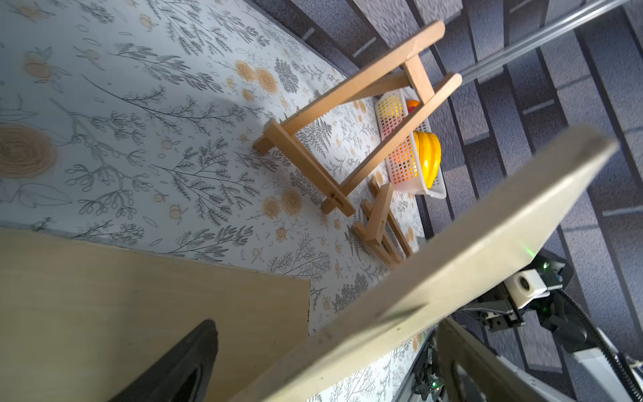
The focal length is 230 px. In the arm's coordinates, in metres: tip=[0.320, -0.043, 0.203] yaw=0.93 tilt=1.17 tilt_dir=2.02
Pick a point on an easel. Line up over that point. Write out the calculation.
Easel: pixel (369, 82)
Where the gripper would land: (177, 327)
Offset right in the image ≈ 0.105 m
Offset up in the image ≈ 0.266 m
Image right, in the arm's axes = (cos(yaw), sin(yaw)) = (cos(0.93), sin(0.93)) = (0.598, 0.802)
Image up, in the arm's axes = (-sin(yaw), cos(yaw)) = (-0.802, 0.598)
Move = offset right × image right + offset up × image up = 0.105 × (0.598, 0.802) + 0.266 × (-0.802, 0.598) = (-0.151, 0.243) m
New position = tip + move = (0.320, -0.043) + (-0.151, 0.243) = (0.169, 0.200) m
Length of the move = √((-0.151)² + 0.243²) = 0.286 m
Lined up to begin with (within 0.02 m)? 0.286 ≥ 0.02, so no
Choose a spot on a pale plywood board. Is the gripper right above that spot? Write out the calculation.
Pale plywood board: pixel (99, 307)
Where the gripper would land: (177, 327)
Offset right in the image ≈ -0.058 m
Offset up in the image ≈ 0.012 m
Image right, in the arm's axes = (cos(yaw), sin(yaw)) = (cos(0.93), sin(0.93)) = (0.598, 0.802)
Image up, in the arm's axes = (-sin(yaw), cos(yaw)) = (-0.802, 0.598)
Move = offset right × image right + offset up × image up = -0.058 × (0.598, 0.802) + 0.012 × (-0.802, 0.598) = (-0.044, -0.039) m
New position = tip + move = (0.320, -0.043) + (-0.044, -0.039) = (0.276, -0.082) m
Length of the move = √((-0.044)² + (-0.039)²) = 0.059 m
Lined up (within 0.02 m)? 0.059 ≥ 0.02, so no
